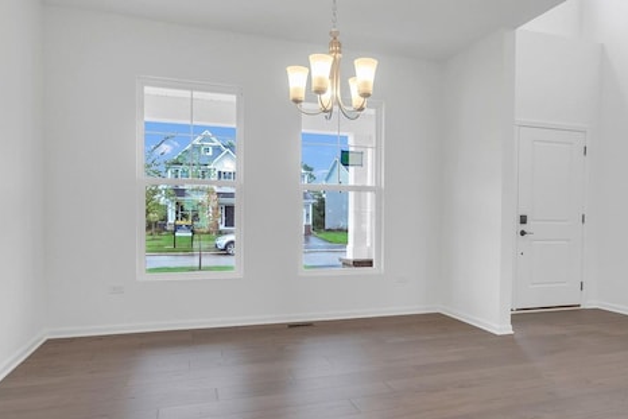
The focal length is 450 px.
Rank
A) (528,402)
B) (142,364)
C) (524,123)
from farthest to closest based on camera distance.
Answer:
(524,123), (142,364), (528,402)

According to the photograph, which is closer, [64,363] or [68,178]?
[64,363]

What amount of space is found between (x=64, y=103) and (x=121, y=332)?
2.03m

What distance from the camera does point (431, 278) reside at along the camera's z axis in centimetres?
492

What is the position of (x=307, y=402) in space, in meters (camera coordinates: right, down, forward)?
(-0.03, 1.11, 2.60)

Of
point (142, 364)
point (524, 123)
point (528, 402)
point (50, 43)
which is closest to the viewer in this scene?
point (528, 402)

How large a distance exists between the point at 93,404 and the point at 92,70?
2745 mm

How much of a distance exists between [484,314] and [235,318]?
2381mm

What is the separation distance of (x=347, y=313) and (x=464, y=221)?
1539 mm

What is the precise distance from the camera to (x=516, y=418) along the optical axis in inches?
91.6

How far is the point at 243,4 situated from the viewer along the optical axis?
12.1 feet

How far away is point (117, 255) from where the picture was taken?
409 cm

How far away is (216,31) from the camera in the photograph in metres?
4.26

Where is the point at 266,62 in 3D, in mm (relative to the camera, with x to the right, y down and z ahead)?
(-454, -1432, 4383)

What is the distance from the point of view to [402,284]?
483 centimetres

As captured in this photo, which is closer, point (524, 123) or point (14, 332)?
point (14, 332)

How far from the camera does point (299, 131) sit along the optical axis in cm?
448

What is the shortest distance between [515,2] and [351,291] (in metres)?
3.07

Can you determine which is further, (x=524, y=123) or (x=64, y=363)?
(x=524, y=123)

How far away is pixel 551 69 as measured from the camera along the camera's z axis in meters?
4.94

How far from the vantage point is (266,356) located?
135 inches

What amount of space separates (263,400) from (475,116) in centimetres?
325

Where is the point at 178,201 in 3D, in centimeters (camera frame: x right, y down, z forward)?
(-126, -8, 433)
